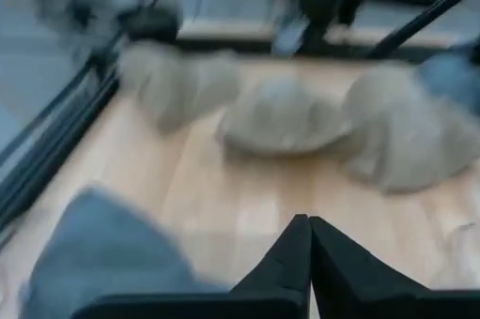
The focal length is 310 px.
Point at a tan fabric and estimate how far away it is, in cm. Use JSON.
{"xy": [422, 139], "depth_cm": 38.9}
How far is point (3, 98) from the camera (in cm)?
204.0
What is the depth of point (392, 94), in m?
0.44
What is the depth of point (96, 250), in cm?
31.1
